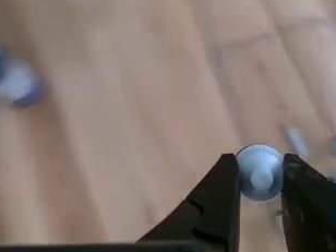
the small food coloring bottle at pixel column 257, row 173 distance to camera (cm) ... 10
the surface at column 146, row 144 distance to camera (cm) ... 33
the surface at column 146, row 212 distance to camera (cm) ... 32
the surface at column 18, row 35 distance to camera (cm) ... 37
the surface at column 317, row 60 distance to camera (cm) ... 34
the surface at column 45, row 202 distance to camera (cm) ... 33
